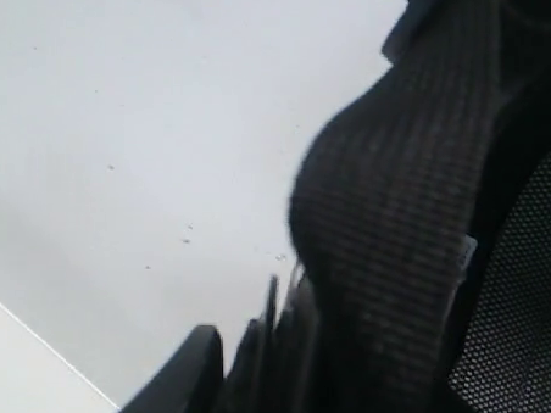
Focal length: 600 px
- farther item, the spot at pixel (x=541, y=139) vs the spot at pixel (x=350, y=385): The spot at pixel (x=541, y=139).
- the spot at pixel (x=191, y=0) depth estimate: 50 cm.
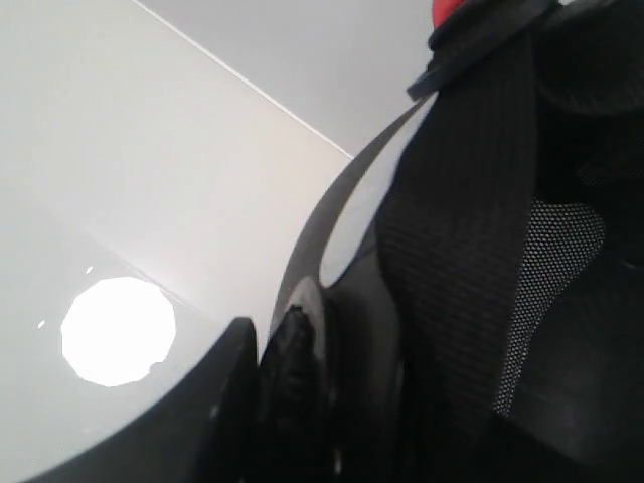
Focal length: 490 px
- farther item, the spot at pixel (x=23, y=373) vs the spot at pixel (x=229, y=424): The spot at pixel (x=23, y=373).
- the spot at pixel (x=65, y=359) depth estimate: 53 cm.
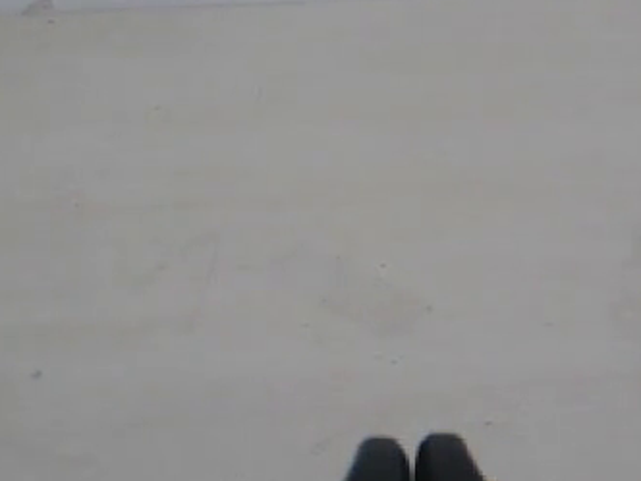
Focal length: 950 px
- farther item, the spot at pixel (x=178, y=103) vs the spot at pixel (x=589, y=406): The spot at pixel (x=178, y=103).
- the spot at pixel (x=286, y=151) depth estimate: 51 cm.
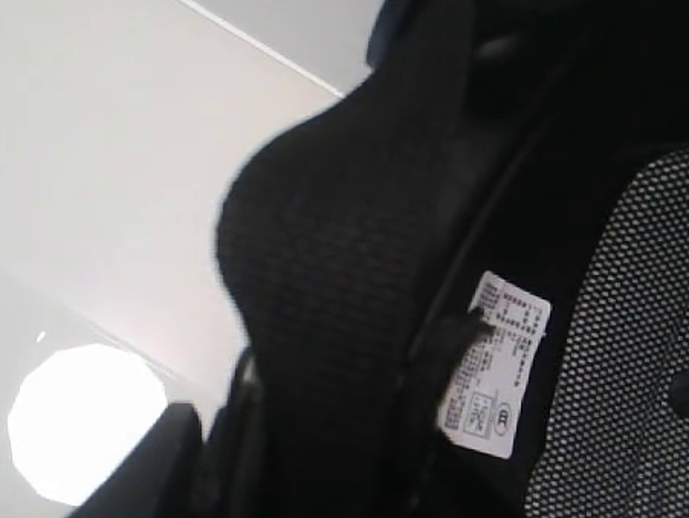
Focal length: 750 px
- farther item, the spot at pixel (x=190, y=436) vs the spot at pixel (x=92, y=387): The spot at pixel (x=92, y=387).
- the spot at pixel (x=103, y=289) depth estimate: 48 cm.
